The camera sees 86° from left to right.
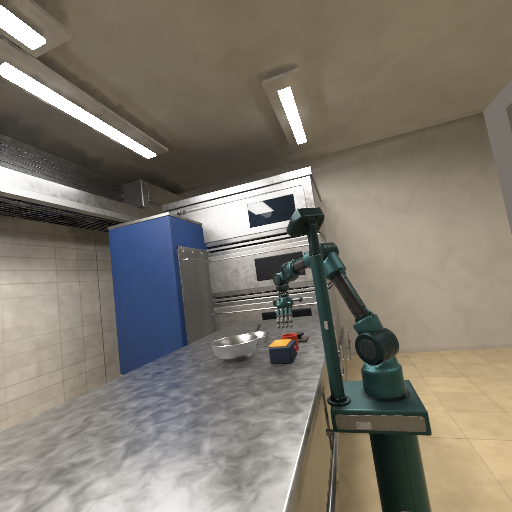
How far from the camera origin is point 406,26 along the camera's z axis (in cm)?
229.0

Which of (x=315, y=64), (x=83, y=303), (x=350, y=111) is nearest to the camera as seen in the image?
(x=315, y=64)

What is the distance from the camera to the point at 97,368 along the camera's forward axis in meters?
3.78

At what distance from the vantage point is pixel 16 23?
1.65 metres

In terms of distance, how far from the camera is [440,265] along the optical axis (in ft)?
12.89

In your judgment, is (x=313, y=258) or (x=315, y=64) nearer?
(x=313, y=258)

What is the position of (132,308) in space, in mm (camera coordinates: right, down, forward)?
(-1370, 582, 3032)

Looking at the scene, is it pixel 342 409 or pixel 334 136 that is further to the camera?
pixel 334 136

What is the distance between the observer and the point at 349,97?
3.12m

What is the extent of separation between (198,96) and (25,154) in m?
2.02

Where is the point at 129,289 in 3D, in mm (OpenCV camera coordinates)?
(-1416, 375, 3058)

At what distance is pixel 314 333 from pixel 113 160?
357.4 cm

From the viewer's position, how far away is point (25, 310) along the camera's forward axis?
10.050 feet

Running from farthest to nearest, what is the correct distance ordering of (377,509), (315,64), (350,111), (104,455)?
(350,111), (315,64), (377,509), (104,455)

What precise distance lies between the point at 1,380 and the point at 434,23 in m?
5.21

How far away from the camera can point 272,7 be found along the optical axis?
1.98m

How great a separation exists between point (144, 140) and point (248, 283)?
2.09 meters

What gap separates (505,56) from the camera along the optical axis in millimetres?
2808

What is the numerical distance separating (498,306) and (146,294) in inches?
178.47

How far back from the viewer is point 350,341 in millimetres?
4256

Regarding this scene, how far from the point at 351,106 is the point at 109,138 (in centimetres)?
284.7

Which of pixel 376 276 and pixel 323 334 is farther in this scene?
pixel 376 276

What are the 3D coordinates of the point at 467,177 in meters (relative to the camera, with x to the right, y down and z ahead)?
(3.003, -1.114, 3.880)
